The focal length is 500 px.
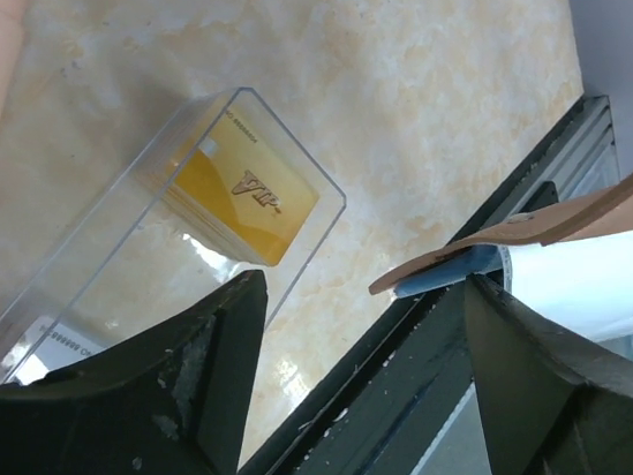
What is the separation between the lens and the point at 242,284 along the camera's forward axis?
13.2cm

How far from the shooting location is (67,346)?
0.755 ft

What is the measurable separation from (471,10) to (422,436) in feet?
1.34

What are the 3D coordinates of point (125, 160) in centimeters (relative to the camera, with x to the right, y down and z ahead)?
(-10.3, -4.2, 27.8)

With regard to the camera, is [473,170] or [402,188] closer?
[402,188]

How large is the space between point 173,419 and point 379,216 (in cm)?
33.9

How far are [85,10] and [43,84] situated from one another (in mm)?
44

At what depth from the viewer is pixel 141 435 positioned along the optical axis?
72mm

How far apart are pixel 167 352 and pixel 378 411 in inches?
14.76

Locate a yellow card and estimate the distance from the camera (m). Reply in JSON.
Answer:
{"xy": [246, 200], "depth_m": 0.278}

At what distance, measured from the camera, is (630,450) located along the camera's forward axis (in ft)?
0.17

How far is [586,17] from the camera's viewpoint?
0.62 metres

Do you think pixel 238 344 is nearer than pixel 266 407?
Yes

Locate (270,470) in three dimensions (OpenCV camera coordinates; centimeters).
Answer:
(-3.2, 16.9, 36.8)

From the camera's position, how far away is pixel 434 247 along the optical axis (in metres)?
0.46

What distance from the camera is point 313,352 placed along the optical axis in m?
0.38

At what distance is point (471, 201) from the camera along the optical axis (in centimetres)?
49.3

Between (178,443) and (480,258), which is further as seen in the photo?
(480,258)
